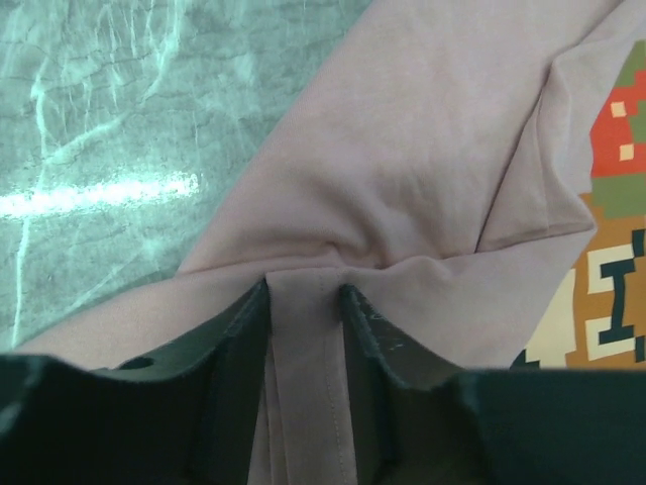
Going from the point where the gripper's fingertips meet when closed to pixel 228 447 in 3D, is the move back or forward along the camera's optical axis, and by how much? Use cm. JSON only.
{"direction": "back", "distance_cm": 6.2}

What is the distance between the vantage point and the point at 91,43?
13.5cm

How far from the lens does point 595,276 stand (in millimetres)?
187

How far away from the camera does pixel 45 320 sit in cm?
13.8

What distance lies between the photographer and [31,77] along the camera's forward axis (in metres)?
0.132

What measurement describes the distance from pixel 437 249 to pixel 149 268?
0.367 feet

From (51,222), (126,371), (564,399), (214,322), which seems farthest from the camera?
(51,222)

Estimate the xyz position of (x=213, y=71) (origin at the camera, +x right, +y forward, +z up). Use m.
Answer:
(-0.040, 0.144, 0.064)

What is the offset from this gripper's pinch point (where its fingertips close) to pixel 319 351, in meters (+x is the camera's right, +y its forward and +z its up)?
(0.005, 0.005, -0.024)

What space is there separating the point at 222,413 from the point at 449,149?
0.127 meters

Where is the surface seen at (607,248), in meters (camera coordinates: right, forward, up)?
(0.137, 0.187, -0.001)

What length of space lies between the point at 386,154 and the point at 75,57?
11.4cm

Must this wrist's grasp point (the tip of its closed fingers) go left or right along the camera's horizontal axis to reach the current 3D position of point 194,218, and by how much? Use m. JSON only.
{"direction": "left", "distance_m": 0.041}

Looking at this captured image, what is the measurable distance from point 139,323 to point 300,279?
5.9 cm

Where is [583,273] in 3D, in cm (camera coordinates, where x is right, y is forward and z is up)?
(12.4, 18.5, -1.3)

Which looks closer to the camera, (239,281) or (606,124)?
(239,281)

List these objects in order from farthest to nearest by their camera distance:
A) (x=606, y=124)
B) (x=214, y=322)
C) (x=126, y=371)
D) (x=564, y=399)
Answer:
(x=606, y=124)
(x=214, y=322)
(x=126, y=371)
(x=564, y=399)

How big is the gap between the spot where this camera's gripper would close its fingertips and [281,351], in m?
0.025

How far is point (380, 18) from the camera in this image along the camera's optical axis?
0.151m

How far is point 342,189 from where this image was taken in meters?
0.146

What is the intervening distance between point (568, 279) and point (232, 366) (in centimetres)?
16.6

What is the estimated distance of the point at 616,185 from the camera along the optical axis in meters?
0.186

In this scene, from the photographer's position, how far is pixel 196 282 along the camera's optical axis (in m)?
0.141

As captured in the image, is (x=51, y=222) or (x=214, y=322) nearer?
(x=214, y=322)

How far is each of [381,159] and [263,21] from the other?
67 mm

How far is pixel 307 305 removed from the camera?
149mm

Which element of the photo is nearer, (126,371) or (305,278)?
(126,371)
